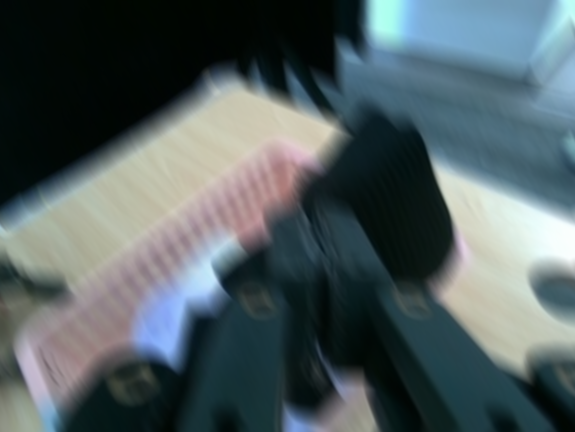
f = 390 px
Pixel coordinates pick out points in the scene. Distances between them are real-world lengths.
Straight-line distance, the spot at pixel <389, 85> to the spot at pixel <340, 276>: 70in.
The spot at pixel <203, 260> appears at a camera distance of 15in.
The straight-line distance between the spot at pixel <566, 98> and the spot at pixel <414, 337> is 71in.
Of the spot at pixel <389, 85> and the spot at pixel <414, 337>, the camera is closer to the spot at pixel <414, 337>.
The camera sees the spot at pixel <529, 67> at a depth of 58in.
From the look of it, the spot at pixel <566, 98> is 58in from the camera.
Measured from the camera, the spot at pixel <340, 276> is 3in away.
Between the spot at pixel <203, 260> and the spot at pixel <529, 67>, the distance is 62in.
